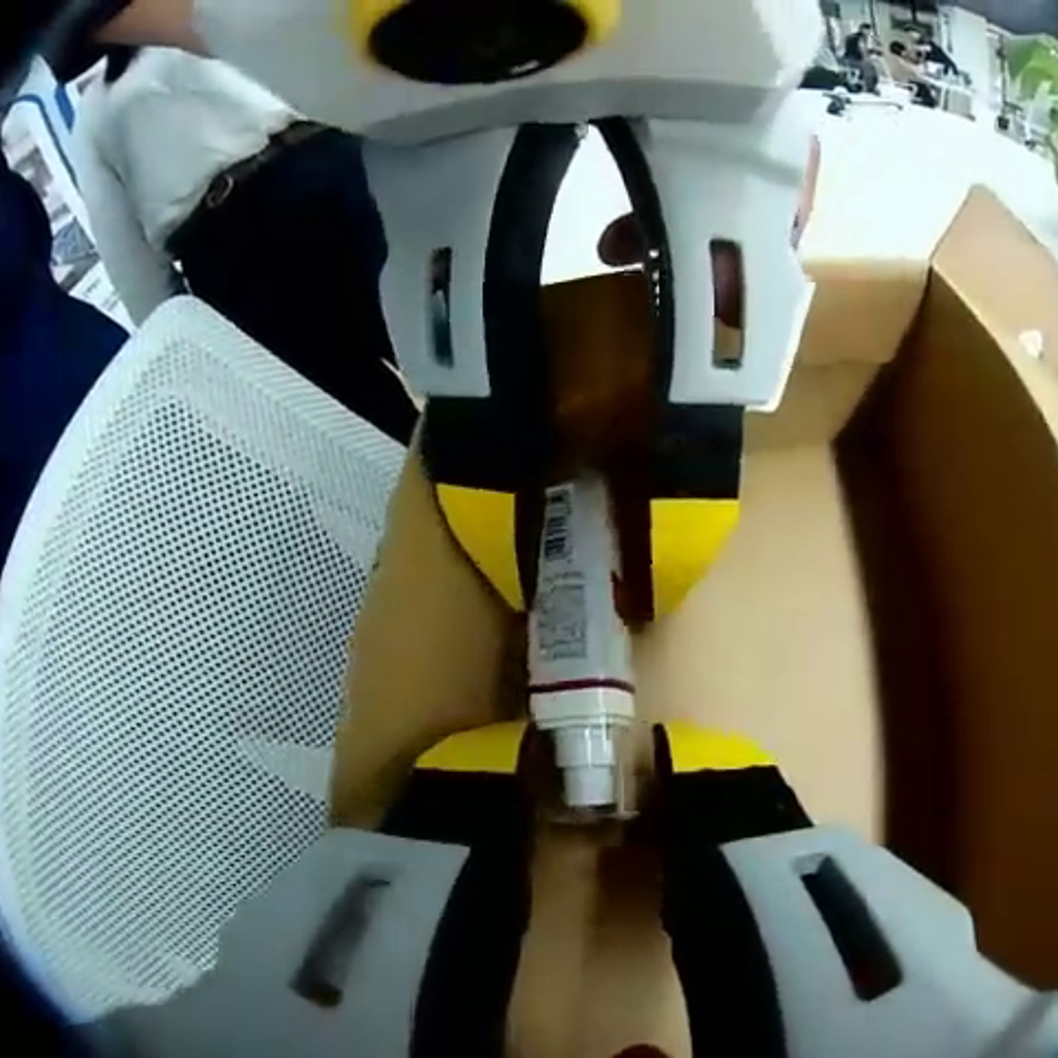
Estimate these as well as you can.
Operator: Can I get the width of the tube?
Options: 0.10 metres | 0.19 metres | 0.05 metres | 0.03 metres
Robot: 0.03 metres
